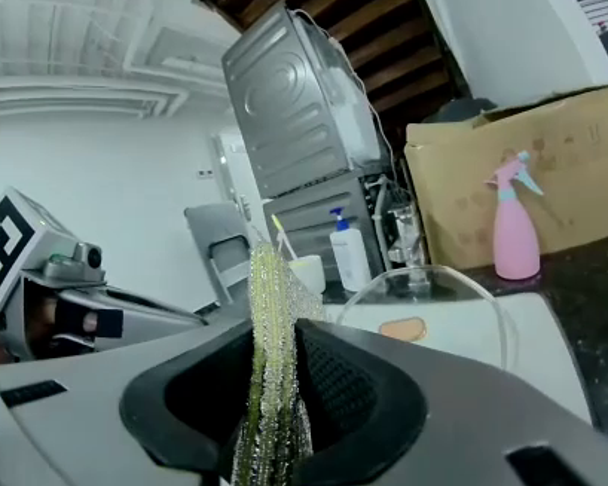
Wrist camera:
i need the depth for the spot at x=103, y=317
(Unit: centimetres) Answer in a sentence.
Measured from the camera, the spot at x=103, y=317 is 11.1 cm away.
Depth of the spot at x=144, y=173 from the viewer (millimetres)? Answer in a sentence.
Measured from the camera, the spot at x=144, y=173 is 1795 mm away.
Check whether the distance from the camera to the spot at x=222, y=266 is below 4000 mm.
yes
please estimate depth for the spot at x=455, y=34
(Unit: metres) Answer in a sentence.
From the lens, the spot at x=455, y=34 is about 1.156 m away.
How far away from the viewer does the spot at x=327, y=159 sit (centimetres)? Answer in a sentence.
The camera is separated from the spot at x=327, y=159 by 81.3 cm.
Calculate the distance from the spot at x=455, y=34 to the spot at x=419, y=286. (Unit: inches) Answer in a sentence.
In the real scene, the spot at x=455, y=34 and the spot at x=419, y=286 are separated by 82.7 in, point to point.
